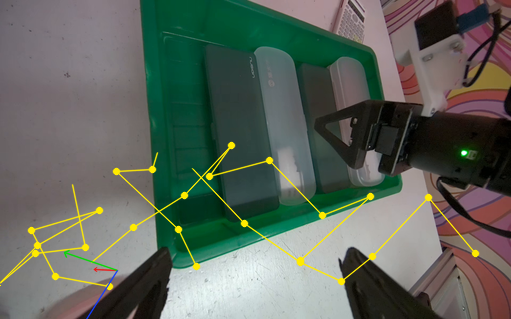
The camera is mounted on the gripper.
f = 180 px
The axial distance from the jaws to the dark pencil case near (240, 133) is 0.141 m.
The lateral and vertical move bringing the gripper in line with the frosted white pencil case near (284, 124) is 0.041 m to the right and 0.012 m up.
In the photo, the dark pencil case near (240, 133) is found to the left of the gripper.
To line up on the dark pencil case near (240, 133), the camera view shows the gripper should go up.
